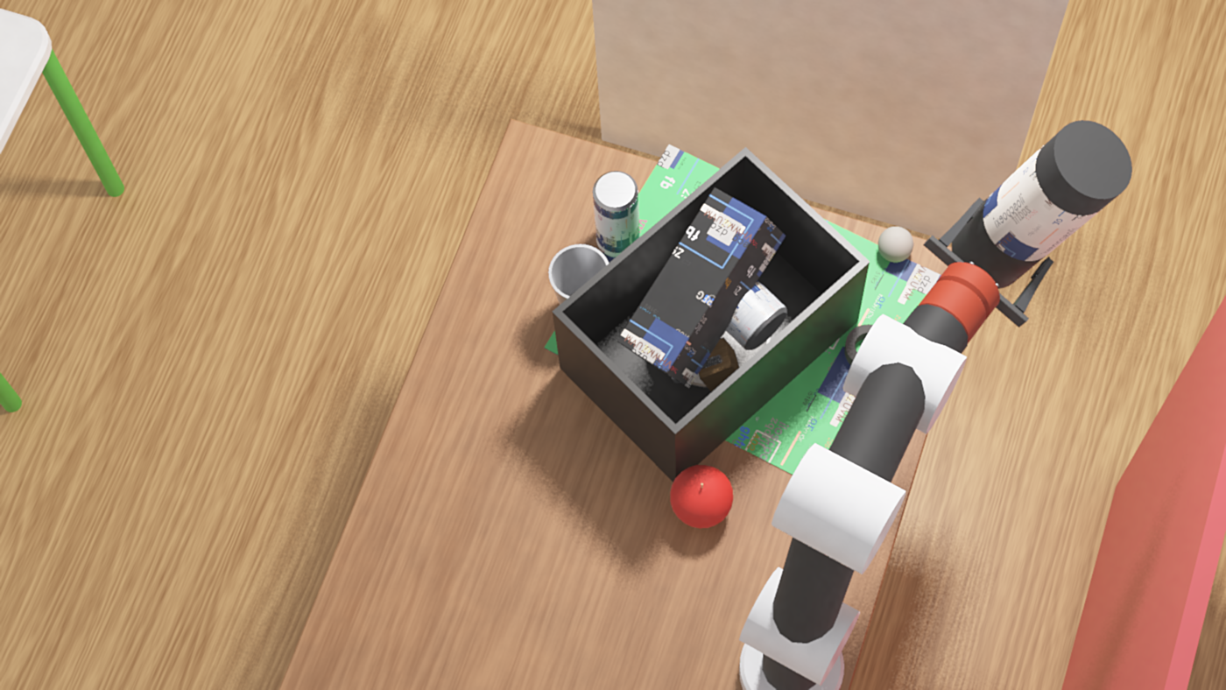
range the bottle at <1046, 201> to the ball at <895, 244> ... 0.4m
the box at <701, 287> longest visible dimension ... 0.2m
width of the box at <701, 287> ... 0.1m
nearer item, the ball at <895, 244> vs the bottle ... the bottle
